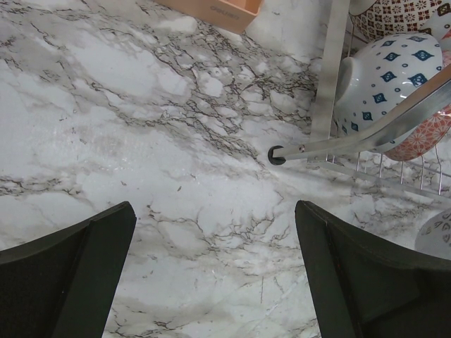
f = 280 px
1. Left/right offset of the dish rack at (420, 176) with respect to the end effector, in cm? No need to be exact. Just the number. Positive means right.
31
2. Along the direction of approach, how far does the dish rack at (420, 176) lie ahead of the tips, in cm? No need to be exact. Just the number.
19
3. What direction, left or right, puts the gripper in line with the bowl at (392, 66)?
right
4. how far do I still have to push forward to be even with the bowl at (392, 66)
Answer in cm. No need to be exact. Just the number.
13
